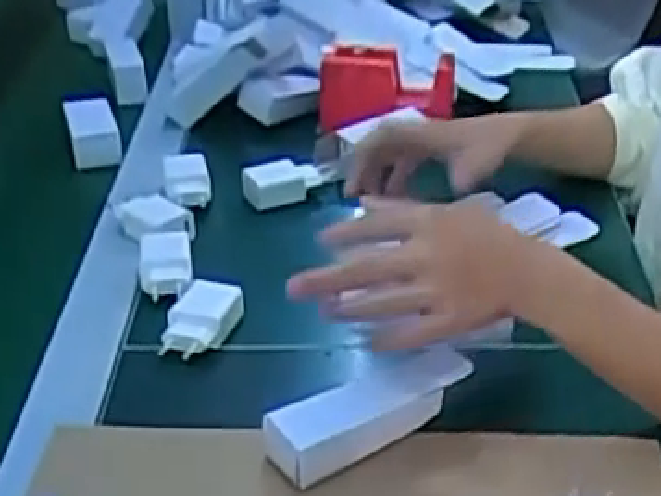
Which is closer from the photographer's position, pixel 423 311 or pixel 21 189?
pixel 423 311

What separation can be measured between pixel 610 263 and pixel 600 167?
11.0 centimetres

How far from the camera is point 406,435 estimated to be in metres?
0.70

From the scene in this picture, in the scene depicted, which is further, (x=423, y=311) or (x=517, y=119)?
(x=517, y=119)

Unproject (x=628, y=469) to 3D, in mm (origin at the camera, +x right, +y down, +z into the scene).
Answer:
(188, 139, 680)

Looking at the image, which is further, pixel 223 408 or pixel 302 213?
pixel 302 213

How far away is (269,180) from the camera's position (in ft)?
3.28

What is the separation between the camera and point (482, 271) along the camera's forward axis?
2.189 feet

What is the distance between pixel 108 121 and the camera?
43.58 inches

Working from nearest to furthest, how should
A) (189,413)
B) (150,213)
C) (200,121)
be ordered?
(189,413) < (150,213) < (200,121)

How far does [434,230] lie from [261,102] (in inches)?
19.89

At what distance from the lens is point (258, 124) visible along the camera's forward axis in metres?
1.14

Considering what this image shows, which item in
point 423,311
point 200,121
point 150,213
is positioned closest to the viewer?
point 423,311

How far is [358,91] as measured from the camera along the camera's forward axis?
44.93 inches

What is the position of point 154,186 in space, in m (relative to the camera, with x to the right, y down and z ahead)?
(-0.148, -0.051, 0.972)

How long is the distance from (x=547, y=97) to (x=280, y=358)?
66.3 cm

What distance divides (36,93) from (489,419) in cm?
65.8

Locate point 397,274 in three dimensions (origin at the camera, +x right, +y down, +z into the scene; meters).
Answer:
(0.039, 0.016, 0.643)

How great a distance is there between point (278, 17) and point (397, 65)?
15.0 centimetres

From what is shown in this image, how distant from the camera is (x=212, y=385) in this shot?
0.78m

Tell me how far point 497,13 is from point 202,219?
585 millimetres

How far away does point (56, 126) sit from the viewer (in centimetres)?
118.7

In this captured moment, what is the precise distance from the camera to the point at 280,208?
0.99 m
